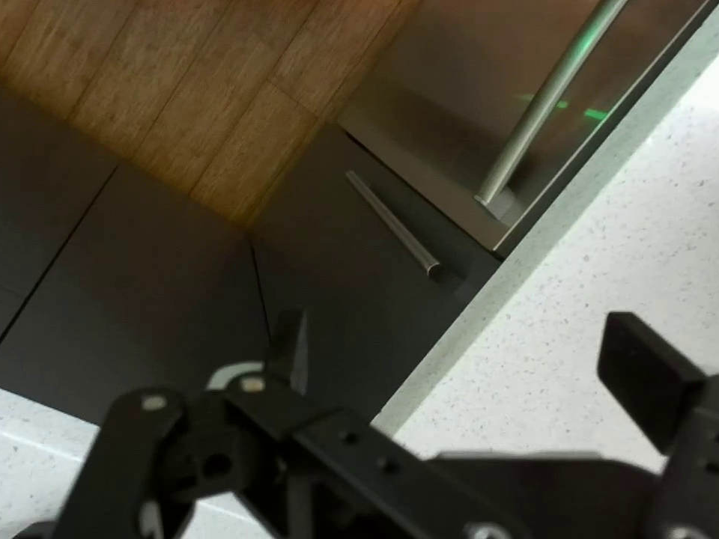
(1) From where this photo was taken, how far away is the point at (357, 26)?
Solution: 1.131 metres
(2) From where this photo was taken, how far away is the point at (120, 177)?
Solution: 0.931 metres
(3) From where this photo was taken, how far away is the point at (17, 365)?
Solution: 0.416 metres
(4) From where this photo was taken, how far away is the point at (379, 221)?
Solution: 0.638 metres
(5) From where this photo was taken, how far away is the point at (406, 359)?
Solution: 0.451 metres
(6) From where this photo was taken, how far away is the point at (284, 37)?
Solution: 1.108 metres
